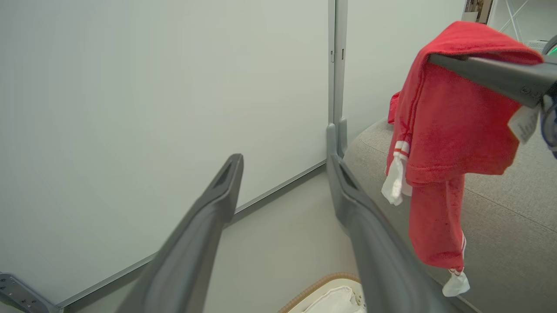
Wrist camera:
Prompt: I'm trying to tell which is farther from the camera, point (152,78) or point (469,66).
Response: point (152,78)

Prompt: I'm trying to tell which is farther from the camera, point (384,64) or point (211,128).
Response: point (384,64)

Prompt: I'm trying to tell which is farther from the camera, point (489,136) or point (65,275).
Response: point (65,275)

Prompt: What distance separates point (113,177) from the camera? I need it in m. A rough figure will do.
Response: 0.48m

